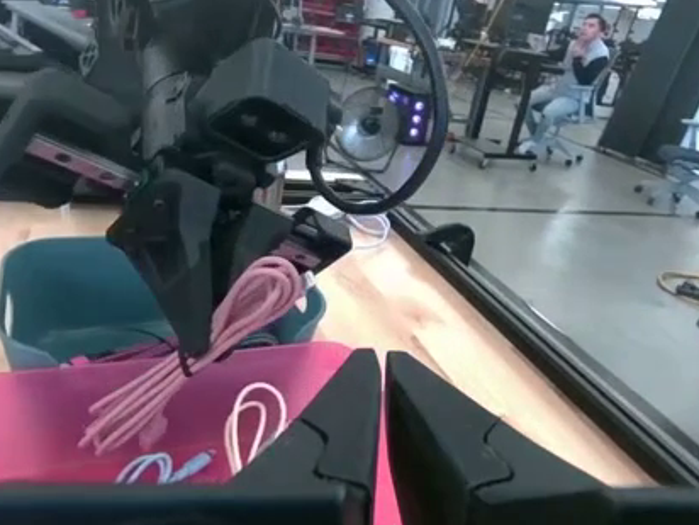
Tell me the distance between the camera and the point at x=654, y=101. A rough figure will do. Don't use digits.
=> four hundred seventy-nine centimetres
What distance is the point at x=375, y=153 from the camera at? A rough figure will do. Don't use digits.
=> three hundred seventy-seven centimetres
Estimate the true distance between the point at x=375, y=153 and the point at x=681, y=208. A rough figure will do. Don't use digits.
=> two hundred forty-seven centimetres
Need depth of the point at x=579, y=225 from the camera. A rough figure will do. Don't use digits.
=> three hundred sixty-three centimetres
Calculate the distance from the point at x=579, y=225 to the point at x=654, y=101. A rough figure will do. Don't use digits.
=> one hundred ninety-five centimetres
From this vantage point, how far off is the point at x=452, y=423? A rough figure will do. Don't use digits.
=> seven centimetres
